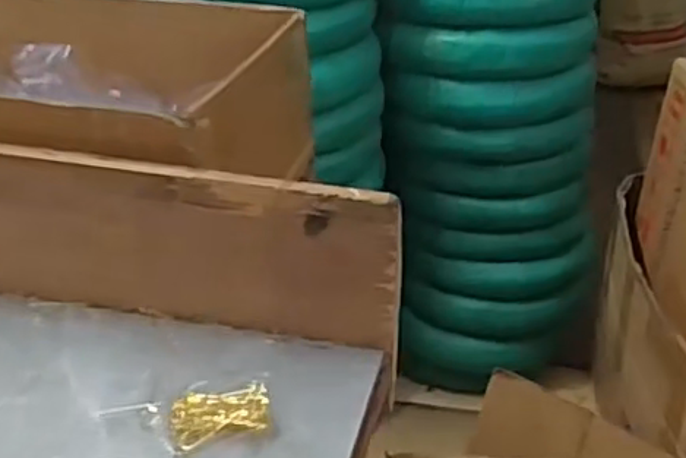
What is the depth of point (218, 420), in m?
0.58
